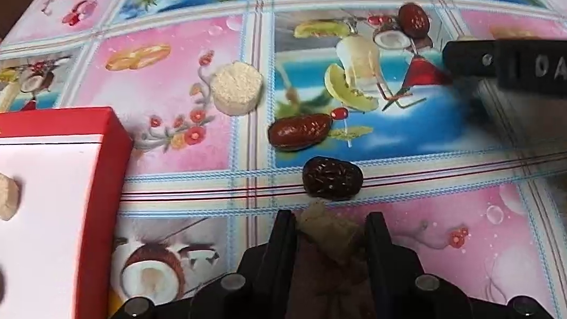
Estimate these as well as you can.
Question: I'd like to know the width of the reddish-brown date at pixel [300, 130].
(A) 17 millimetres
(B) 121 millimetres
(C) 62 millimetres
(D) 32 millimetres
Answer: (A)

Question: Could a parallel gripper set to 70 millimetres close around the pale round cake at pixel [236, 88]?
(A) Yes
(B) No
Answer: (A)

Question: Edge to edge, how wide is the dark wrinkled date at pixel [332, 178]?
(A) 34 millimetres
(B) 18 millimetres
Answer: (B)

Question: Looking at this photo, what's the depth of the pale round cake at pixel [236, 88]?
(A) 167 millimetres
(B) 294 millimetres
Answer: (A)

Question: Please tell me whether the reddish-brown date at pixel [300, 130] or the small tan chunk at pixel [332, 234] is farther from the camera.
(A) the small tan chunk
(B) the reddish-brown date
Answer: (B)

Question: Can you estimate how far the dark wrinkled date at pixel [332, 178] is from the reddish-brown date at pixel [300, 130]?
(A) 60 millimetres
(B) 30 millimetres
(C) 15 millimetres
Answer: (B)

